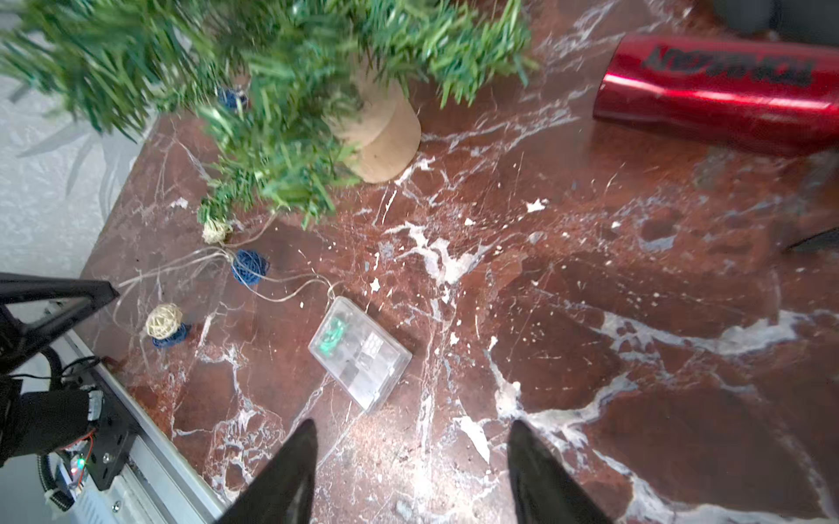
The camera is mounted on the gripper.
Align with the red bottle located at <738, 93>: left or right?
right

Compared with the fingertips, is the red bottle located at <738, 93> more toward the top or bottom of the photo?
Top.

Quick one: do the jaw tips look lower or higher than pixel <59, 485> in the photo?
Higher.

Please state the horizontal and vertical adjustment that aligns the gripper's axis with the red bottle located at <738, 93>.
17.0 centimeters right, 9.4 centimeters up.

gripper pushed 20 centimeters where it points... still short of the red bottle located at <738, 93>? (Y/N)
N.

